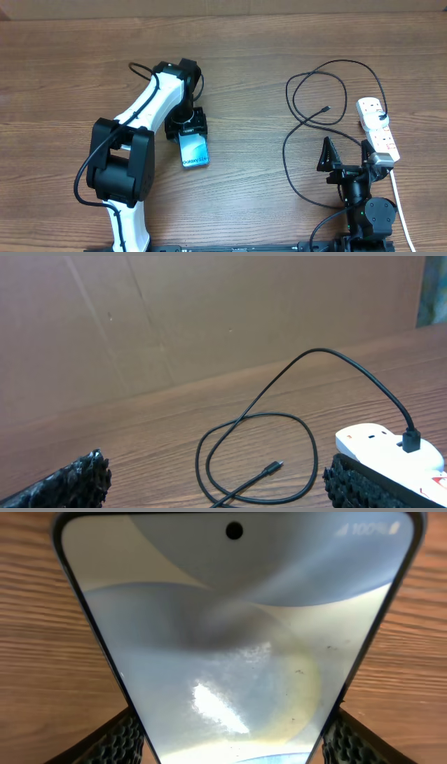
* **fingertips to the black plug located at (410, 439):** 21.0 cm
